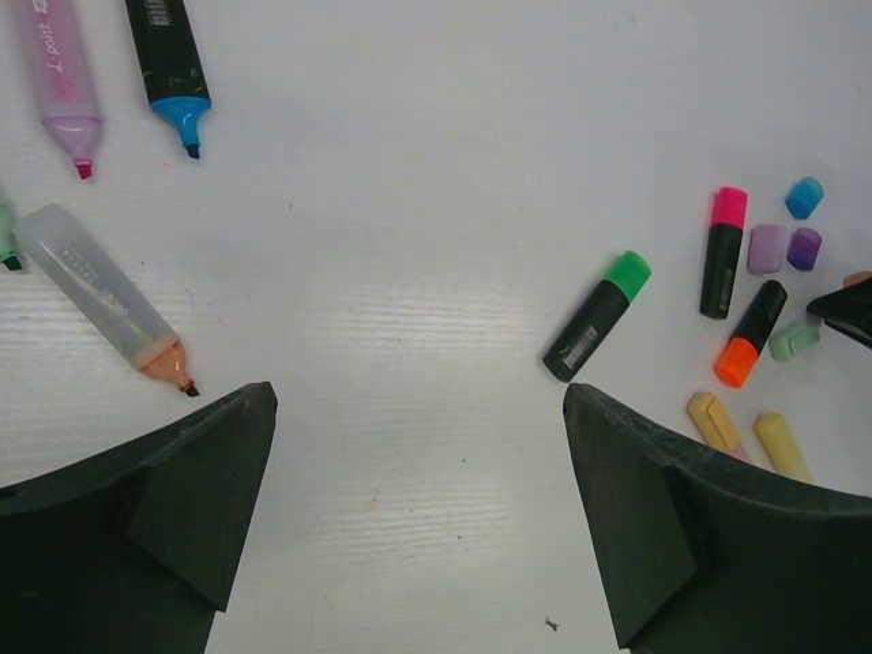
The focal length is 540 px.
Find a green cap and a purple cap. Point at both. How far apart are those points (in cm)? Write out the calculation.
Green cap: pixel (628, 273), depth ≈ 36.4 cm
Purple cap: pixel (767, 237), depth ≈ 43.4 cm
Gap in the image plane ≈ 14.5 cm
Depth gap = 43.4 − 36.4 = 7.0 cm
Total distance = √(gap in the image plane² + depth gap²) = √(14.5² + 7.0²) = 16.1 cm
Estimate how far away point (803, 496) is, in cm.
6.8
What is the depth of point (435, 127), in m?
0.322
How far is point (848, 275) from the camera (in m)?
0.506
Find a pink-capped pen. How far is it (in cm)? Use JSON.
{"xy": [47, 26], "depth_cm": 22.9}
